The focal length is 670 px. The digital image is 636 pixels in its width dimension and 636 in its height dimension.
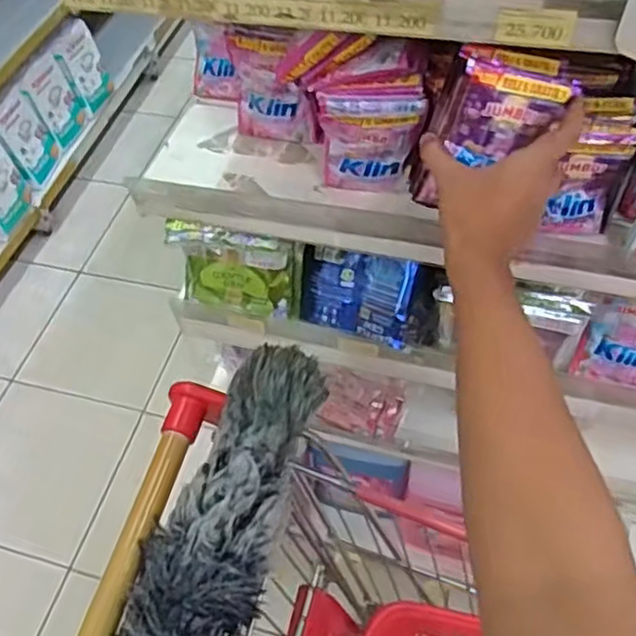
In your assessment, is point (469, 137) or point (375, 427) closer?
point (469, 137)

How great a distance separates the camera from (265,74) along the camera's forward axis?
0.711 metres

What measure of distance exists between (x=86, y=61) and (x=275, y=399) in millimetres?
2170

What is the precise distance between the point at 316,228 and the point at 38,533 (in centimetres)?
127.6

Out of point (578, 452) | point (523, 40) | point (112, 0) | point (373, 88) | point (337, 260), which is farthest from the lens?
point (337, 260)

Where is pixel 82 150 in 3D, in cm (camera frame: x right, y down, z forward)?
(-85.5, -60.8, 235.2)

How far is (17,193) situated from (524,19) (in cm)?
196.3

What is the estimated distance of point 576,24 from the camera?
46.2 centimetres

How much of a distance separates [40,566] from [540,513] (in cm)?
150.0

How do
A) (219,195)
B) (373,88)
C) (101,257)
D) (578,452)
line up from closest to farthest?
(578,452)
(373,88)
(219,195)
(101,257)

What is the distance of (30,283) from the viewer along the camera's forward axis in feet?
6.987

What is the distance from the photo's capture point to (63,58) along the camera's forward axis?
2.250 m

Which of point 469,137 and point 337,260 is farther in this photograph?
point 337,260

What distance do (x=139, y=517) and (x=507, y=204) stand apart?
0.414 metres

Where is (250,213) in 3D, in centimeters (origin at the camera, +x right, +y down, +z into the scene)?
(-7.4, -11.4, 72.5)

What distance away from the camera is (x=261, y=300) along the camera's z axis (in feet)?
2.773

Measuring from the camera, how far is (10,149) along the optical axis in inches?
80.87

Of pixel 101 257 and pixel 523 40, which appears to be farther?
pixel 101 257

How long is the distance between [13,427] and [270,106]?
1399 millimetres

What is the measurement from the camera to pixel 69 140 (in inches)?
91.66

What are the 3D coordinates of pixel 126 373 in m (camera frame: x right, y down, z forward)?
(-0.562, 0.159, 1.962)

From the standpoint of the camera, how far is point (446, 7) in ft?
1.539

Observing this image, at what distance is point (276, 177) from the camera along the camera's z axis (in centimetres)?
75.9
